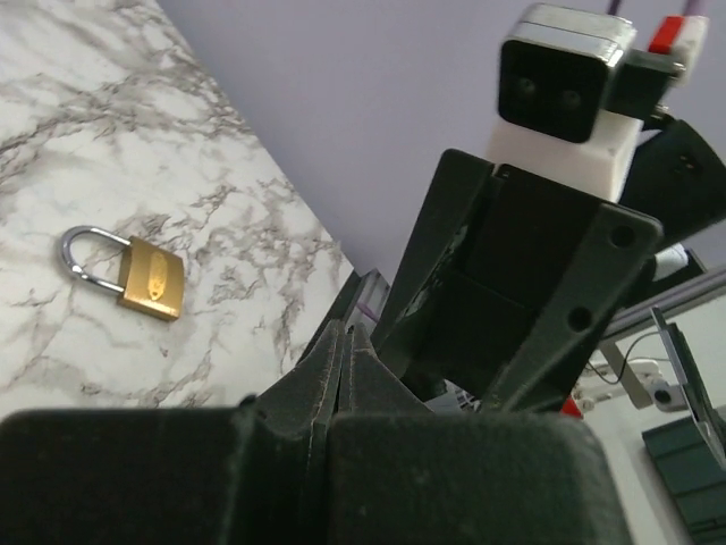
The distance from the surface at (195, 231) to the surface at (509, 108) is 37.8 cm.
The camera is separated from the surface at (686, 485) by 207.2 cm.
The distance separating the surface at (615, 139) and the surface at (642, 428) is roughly 291.7 cm.
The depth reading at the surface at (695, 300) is 68.0 cm.
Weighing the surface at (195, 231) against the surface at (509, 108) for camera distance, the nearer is the surface at (509, 108).
